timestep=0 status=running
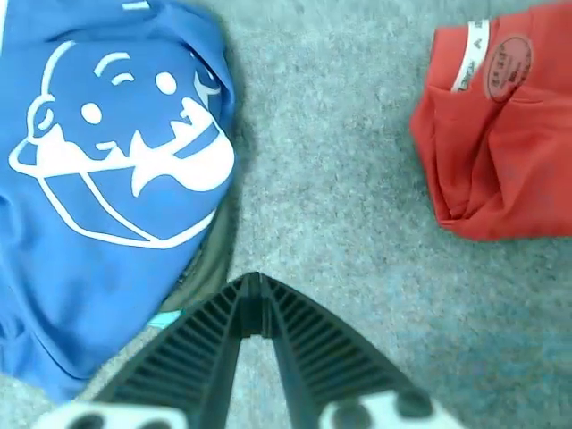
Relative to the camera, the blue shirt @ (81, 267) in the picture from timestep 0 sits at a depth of 230 millimeters.
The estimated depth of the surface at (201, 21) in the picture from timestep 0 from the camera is 250 millimeters.
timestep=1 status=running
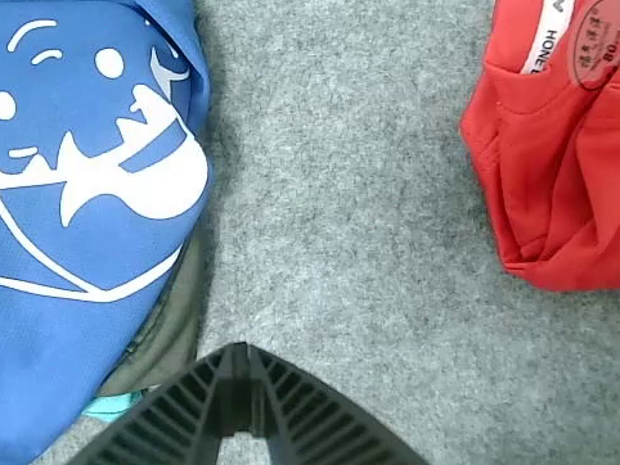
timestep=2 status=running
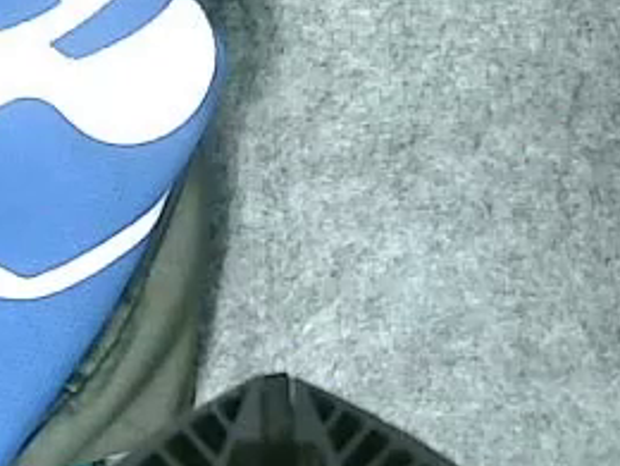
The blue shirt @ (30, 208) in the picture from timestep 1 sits 221 millimeters from the camera.
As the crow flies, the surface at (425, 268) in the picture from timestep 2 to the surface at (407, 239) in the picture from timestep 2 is 8 millimeters.
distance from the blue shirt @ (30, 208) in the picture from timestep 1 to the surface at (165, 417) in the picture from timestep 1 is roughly 154 millimeters
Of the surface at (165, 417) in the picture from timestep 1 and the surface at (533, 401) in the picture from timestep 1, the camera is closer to the surface at (165, 417) in the picture from timestep 1.
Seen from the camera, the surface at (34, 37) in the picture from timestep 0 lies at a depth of 238 millimeters.
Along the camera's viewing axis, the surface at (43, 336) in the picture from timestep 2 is 240 millimeters out.
